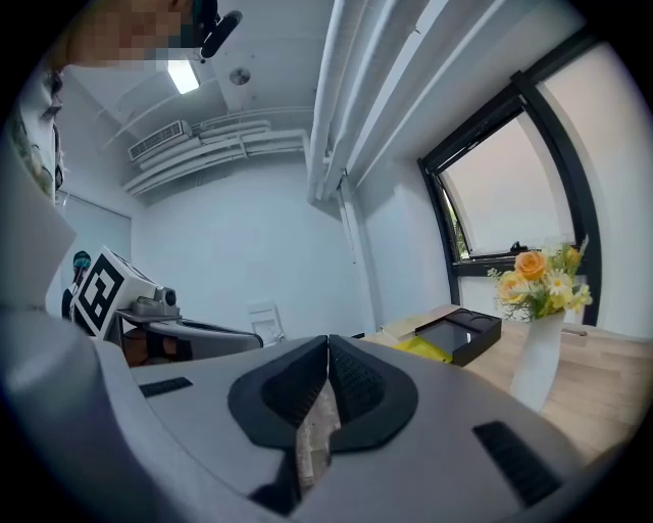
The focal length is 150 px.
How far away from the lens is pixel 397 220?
1.160 meters

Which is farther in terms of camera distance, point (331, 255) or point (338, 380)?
point (331, 255)

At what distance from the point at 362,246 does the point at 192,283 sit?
7.245ft

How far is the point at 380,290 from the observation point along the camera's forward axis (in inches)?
67.13

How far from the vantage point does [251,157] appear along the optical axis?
1900mm

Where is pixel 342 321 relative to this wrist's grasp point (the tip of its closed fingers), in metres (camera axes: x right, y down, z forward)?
(0.192, 0.745, 1.846)

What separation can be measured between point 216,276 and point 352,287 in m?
1.767

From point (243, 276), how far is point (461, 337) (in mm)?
2046

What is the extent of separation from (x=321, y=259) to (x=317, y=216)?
58.6cm

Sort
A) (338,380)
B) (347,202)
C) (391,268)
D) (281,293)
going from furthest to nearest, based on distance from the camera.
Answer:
(281,293) → (347,202) → (391,268) → (338,380)

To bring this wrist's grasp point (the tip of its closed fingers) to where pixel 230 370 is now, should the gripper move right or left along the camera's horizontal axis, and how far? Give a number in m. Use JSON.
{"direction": "left", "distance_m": 0.034}

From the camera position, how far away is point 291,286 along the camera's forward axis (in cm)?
187.1

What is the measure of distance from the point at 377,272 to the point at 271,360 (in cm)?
172.9

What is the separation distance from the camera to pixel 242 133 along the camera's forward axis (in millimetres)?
1423

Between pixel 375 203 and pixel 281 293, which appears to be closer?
pixel 375 203

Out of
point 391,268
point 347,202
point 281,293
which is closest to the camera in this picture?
point 391,268

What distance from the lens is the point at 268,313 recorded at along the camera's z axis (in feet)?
5.785

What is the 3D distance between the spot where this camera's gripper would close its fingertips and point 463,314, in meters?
0.698

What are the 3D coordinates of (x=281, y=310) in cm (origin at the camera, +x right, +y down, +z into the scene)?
(-58.5, 61.3, 182.8)

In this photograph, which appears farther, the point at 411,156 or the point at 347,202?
the point at 347,202

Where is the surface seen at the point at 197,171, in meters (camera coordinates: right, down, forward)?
(-2.004, -1.373, 1.750)

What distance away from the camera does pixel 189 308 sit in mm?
1610

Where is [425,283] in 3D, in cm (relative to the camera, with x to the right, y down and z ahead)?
(68.2, 15.9, 97.0)

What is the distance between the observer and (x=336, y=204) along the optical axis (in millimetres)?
2051

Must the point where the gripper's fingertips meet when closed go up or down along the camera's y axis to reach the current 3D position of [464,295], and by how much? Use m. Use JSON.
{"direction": "down", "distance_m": 0.218}

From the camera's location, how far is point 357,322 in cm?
198.5

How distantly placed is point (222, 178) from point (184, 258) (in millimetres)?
1253
